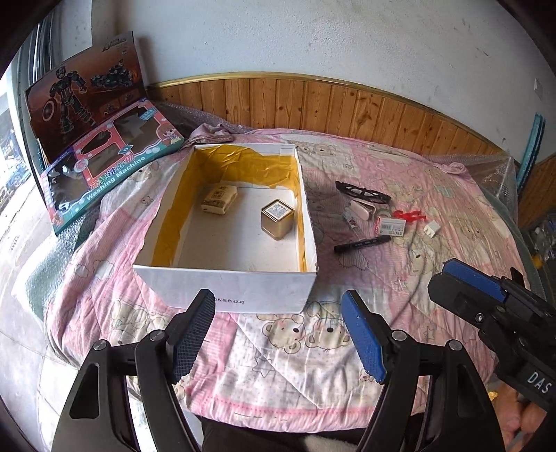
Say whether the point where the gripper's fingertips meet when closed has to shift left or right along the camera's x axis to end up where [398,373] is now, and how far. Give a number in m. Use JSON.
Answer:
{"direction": "right", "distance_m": 0.041}

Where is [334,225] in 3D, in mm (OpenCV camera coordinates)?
(120, -21, 440)

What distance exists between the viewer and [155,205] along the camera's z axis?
46.4cm

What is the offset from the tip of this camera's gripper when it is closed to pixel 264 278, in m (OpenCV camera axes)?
(-0.014, 0.011, 0.097)

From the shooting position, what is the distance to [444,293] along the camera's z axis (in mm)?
92

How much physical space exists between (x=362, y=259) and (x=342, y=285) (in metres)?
0.07

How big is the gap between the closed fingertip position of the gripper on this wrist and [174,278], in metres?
0.16

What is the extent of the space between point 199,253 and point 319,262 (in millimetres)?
221

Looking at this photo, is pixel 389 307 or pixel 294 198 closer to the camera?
pixel 389 307

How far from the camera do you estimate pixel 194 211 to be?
439 mm

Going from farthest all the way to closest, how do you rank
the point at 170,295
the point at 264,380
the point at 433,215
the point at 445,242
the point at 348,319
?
the point at 433,215 → the point at 445,242 → the point at 170,295 → the point at 264,380 → the point at 348,319

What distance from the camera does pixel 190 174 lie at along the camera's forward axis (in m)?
0.41

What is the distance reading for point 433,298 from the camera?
0.10m

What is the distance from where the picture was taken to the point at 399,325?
0.30 meters

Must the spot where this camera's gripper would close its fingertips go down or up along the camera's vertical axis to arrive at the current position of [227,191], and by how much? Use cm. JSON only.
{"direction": "up", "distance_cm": 13.4}

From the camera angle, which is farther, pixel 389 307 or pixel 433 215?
pixel 433 215

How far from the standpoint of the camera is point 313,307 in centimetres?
32.4

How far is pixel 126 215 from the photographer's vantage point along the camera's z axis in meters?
0.42

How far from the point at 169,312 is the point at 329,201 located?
0.41m

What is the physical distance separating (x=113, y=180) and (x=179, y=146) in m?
0.23

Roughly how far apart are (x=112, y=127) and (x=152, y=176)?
295mm

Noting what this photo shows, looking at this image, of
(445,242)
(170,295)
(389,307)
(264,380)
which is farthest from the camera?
(445,242)

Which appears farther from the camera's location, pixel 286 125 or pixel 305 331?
pixel 286 125

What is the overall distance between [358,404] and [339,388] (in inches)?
1.67

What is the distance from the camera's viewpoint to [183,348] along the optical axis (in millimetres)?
72

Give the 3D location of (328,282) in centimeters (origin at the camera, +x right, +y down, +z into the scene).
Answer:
(8.7, 8.0, 35.3)

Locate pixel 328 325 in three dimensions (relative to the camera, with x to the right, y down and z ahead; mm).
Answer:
(77, 137, 301)
